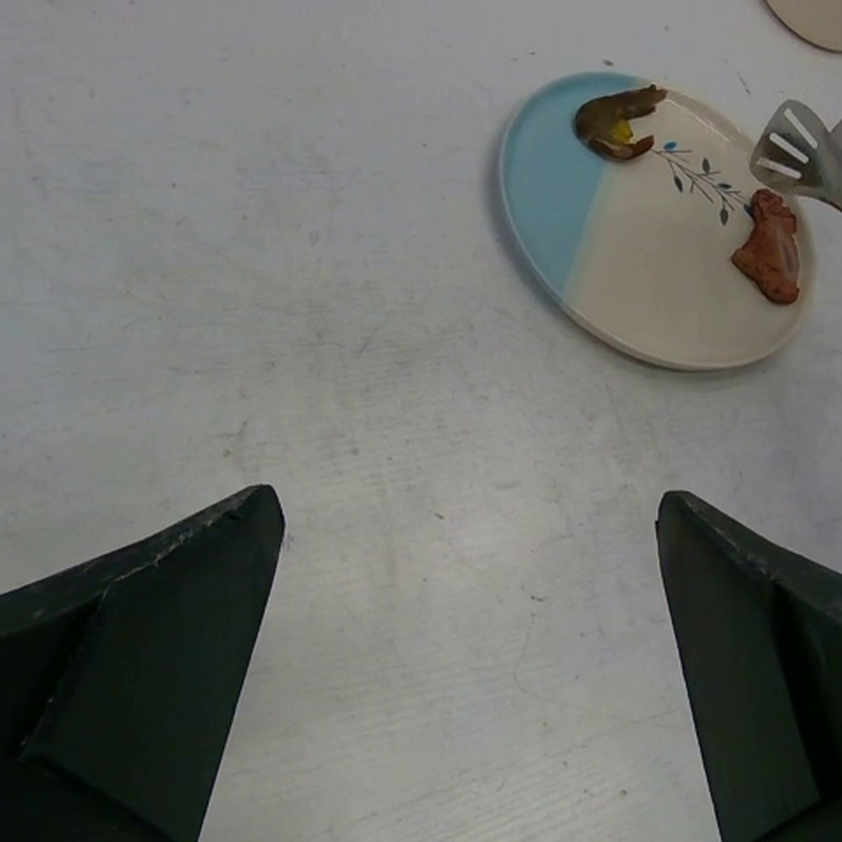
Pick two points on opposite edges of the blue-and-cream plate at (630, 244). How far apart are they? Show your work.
Physical span: about 20.7 cm
Opposite edges: (550, 82), (753, 360)
Span in pixels = sqrt((753 - 550)^2 + (360 - 82)^2) = 344 px
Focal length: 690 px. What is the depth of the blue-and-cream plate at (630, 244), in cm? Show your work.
Depth = focal length * physical span / span in pixels = 690 * 20.7 / 344 = 41.5 cm
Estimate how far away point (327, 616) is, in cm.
27.9
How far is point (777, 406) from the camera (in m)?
0.393
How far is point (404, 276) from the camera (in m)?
0.349
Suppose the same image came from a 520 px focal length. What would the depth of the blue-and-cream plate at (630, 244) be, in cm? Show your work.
Depth = focal length * physical span / span in pixels = 520 * 20.7 / 344 = 31.3 cm
